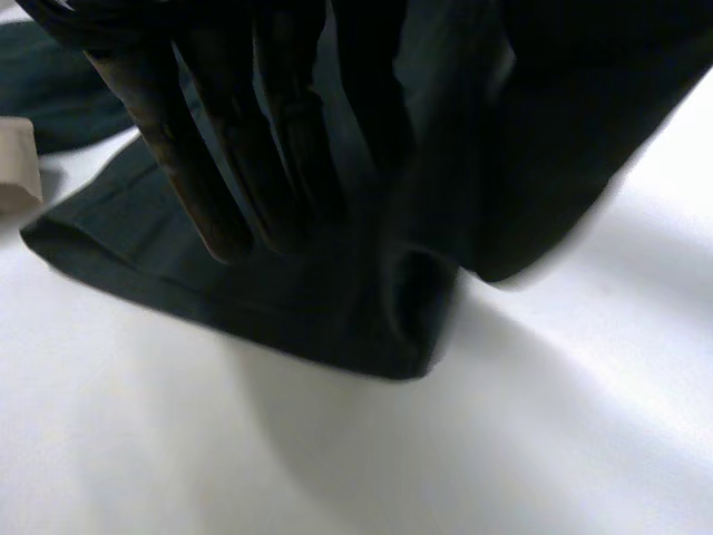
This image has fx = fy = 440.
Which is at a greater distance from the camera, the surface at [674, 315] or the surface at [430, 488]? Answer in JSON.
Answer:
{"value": "surface at [674, 315]"}
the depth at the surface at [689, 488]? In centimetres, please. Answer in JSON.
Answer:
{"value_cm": 14.7}
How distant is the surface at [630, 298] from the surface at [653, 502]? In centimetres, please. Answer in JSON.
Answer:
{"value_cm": 7.9}
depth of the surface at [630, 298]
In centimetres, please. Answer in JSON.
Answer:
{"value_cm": 18.6}
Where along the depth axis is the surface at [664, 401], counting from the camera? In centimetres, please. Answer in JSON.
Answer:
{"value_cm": 16.3}
